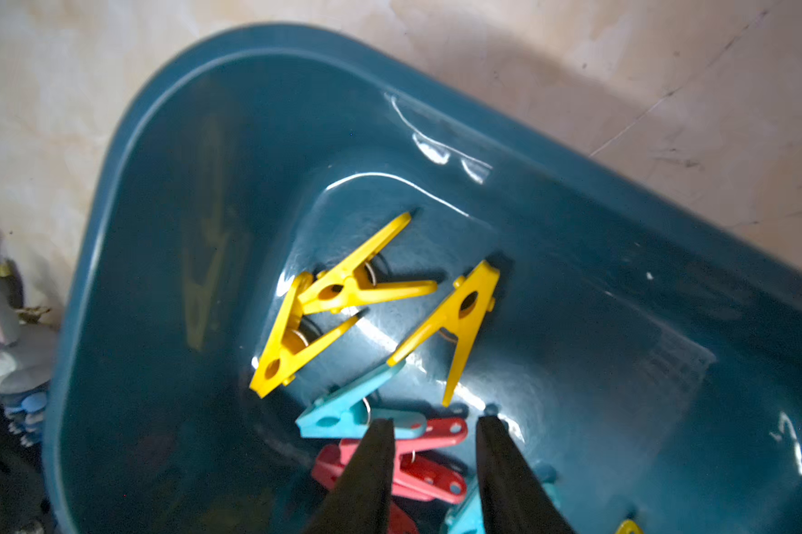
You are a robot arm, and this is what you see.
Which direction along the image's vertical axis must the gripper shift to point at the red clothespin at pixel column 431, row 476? down
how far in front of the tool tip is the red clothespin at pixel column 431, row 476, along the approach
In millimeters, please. 18 mm
